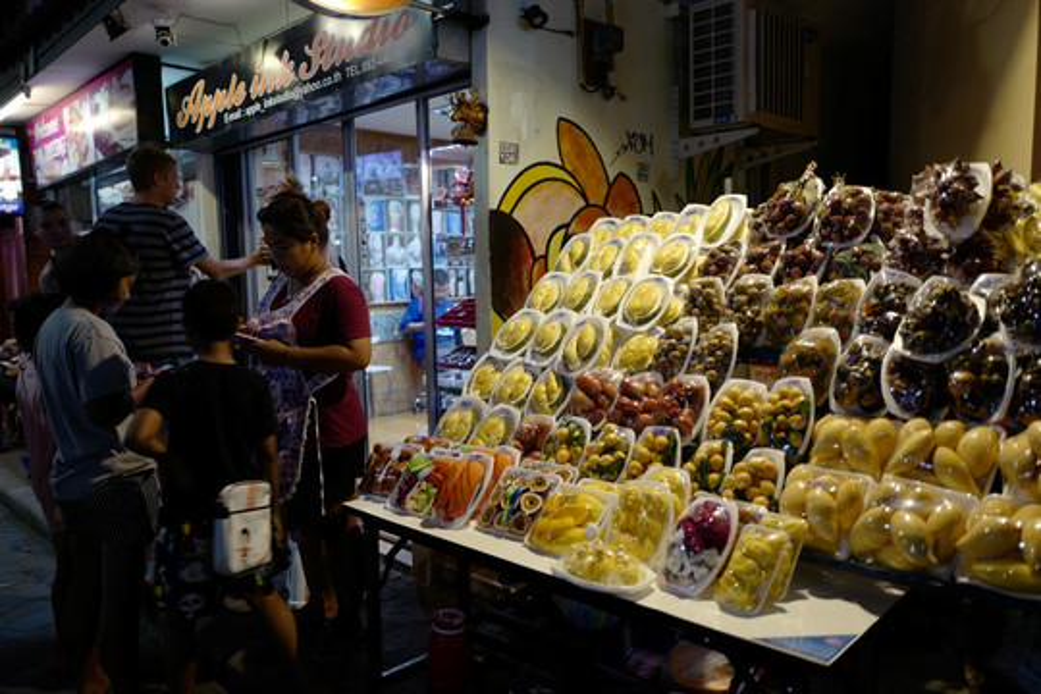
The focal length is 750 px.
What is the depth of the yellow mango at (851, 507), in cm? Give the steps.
Edge pixels: (859, 478), (842, 531)
Actual size: about 15.4 cm
Size in the image = sqrt((859 - 842)^2 + (531 - 478)^2) = 56 px
Distance = focal length * actual size / size in the image = 750 * 15.4 / 56 = 206.2 cm
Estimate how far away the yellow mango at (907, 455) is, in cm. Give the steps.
Edge pixels: (887, 473), (932, 429)
Actual size: about 17.7 cm
Size in the image = sqrt((932 - 887)^2 + (473 - 429)^2) = 63 px
Distance = focal length * actual size / size in the image = 750 * 17.7 / 63 = 210.7 cm
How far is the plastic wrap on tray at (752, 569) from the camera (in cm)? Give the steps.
Edge pixels: (768, 527), (733, 613)
Actual size: about 24.4 cm
Size in the image = sqrt((768 - 733)^2 + (613 - 527)^2) = 93 px
Distance = focal length * actual size / size in the image = 750 * 24.4 / 93 = 196.8 cm
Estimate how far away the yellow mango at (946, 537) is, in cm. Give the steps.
Edge pixels: (961, 508), (935, 563)
Actual size: about 15.5 cm
Size in the image = sqrt((961 - 935)^2 + (563 - 508)^2) = 61 px
Distance = focal length * actual size / size in the image = 750 * 15.5 / 61 = 190.6 cm
